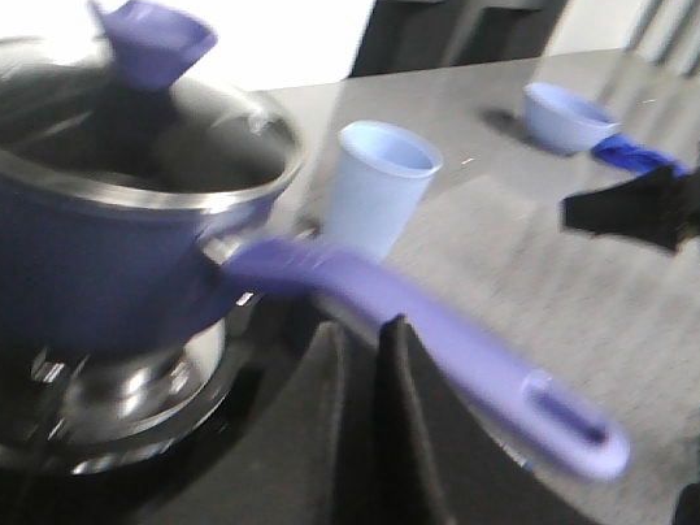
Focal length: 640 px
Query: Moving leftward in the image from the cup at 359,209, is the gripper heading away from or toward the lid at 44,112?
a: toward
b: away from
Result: a
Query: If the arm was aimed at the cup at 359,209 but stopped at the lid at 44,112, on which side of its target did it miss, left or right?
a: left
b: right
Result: a
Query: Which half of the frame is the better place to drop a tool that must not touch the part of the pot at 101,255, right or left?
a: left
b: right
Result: b
